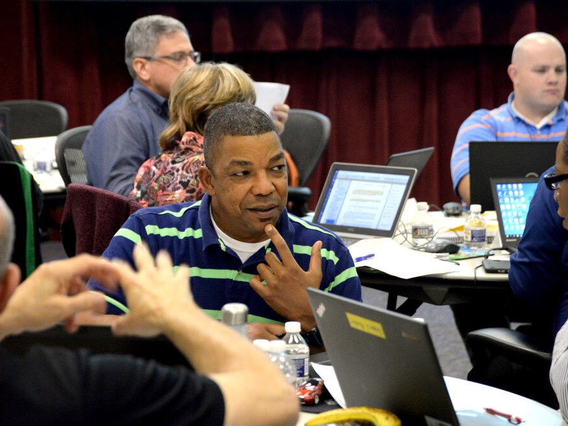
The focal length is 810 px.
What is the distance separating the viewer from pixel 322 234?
2026 mm

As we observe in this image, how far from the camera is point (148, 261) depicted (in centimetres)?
107

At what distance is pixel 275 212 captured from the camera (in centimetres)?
198

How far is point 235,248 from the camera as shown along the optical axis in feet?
6.59

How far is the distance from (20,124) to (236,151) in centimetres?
403

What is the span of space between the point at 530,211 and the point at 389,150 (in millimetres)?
3796

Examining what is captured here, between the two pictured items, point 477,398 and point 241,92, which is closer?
point 477,398

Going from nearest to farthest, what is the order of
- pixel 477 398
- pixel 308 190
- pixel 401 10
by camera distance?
pixel 477 398 → pixel 308 190 → pixel 401 10

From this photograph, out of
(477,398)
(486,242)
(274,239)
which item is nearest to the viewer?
(477,398)

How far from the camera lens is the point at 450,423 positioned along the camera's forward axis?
4.29 feet

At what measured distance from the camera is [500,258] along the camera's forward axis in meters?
2.97

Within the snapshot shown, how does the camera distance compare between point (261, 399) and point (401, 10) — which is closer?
point (261, 399)

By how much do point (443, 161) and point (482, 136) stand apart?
2164 mm

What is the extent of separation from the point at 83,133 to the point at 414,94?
3099mm

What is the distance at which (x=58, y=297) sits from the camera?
1053 mm

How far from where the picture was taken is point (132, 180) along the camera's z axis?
3.33 m

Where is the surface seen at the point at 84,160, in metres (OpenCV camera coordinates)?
(-0.87, -0.23, 3.54)

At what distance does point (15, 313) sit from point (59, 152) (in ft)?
8.86

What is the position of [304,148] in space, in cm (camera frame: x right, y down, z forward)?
(12, -38, 469)

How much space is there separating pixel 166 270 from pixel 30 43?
5543mm

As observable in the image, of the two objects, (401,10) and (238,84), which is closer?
(238,84)

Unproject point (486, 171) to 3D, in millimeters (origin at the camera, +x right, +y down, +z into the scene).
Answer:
(867, -176, 3440)

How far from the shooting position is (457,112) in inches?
240
